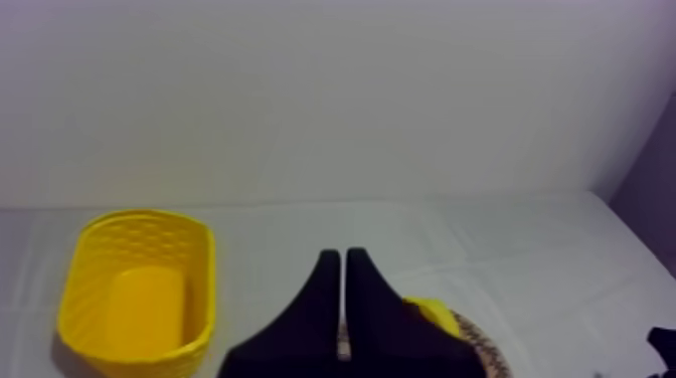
From point (156, 195), how far is the plain pale wall seen at (331, 89)? Answer: roughly 0.375 m
Is distance camera to point (156, 195) smaller than 0.4 m? Answer: no
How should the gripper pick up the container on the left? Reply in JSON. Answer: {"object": "yellow basket", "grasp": "pinch one side of the rim", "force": "gentle", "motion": "lift straight up, keeping it level"}
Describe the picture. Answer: A dark gripper reaches over a pale surface with a yellow basket on the left and a partly hidden round, speckled item with something yellow on it, in front of a plain pale wall.
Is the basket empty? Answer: Yes, it looks empty.
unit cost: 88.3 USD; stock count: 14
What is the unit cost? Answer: The unit cost is 88.3 USD.
